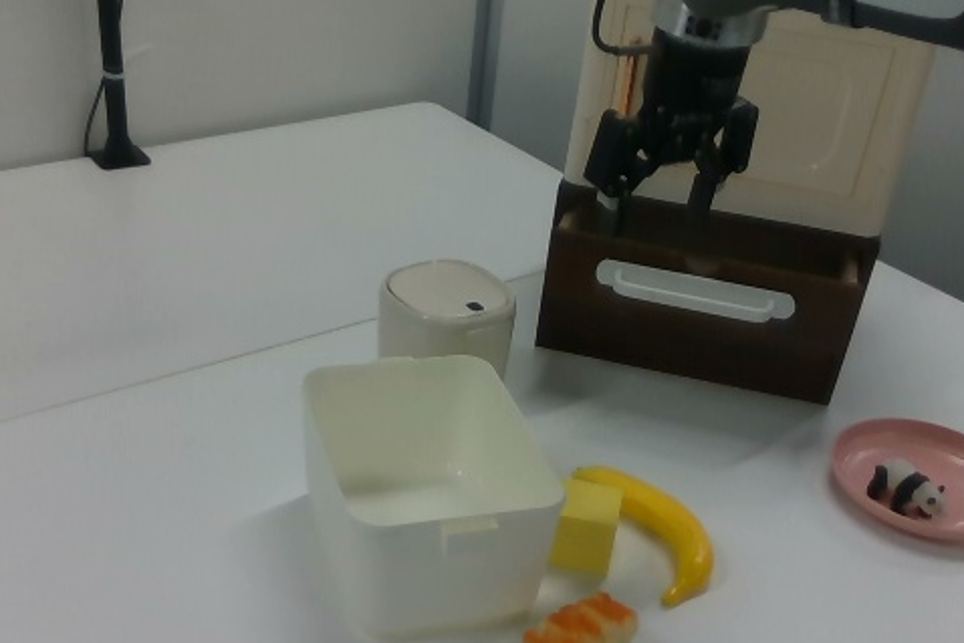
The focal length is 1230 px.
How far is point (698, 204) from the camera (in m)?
1.046
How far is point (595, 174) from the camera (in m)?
0.972
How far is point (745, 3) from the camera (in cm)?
75.2
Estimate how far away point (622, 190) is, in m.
0.976
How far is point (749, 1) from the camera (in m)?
0.749
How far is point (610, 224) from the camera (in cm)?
100.0
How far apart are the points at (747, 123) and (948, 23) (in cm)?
34.2
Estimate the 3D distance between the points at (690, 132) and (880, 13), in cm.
29.3
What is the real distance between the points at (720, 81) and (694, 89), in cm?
2.0
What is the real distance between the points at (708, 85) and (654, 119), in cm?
5.0
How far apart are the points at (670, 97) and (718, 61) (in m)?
0.045
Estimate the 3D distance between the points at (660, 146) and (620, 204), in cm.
5.6
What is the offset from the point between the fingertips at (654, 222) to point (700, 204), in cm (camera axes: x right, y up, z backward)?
4.1, 1.7, -0.9
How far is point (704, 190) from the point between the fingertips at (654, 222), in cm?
5.1
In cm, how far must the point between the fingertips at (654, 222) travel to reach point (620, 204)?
5.8
